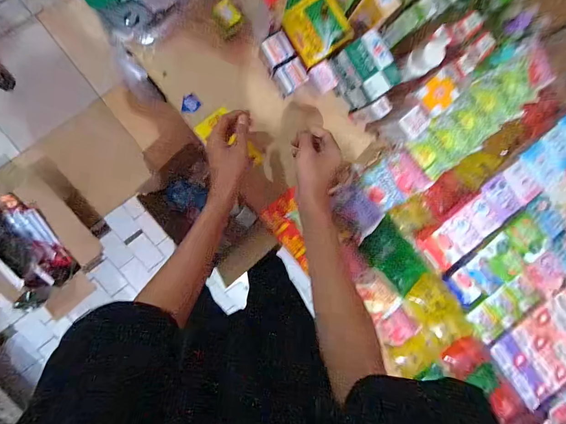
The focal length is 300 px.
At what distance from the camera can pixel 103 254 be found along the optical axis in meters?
1.244

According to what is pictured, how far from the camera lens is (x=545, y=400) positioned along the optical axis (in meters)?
0.654

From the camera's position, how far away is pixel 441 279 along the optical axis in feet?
1.969

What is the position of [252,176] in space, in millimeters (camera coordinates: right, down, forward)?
(-59, -67, 547)

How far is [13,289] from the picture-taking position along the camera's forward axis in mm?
944

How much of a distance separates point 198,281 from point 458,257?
1.592 feet

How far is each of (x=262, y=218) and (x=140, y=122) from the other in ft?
3.245

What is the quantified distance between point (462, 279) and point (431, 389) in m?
0.324

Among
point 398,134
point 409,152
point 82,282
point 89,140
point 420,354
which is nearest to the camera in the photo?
point 398,134

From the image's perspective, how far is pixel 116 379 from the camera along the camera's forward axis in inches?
13.00

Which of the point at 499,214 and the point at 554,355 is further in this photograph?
the point at 554,355

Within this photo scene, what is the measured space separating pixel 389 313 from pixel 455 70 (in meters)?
0.442

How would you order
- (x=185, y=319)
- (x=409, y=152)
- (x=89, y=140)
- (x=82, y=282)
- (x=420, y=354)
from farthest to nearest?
(x=89, y=140), (x=82, y=282), (x=420, y=354), (x=409, y=152), (x=185, y=319)

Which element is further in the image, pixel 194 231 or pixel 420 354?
pixel 420 354

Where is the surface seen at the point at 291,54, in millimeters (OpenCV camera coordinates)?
(13, -260, 488)

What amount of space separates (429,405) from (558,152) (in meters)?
0.549

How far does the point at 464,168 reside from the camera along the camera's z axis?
1.906ft

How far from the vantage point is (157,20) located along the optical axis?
490 millimetres

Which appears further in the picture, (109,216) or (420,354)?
(109,216)

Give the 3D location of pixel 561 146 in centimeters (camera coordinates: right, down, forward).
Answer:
(53.1, -12.6, 59.5)

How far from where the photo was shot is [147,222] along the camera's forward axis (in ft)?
4.262

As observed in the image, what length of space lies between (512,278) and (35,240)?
1.373 meters

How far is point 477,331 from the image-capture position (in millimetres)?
631
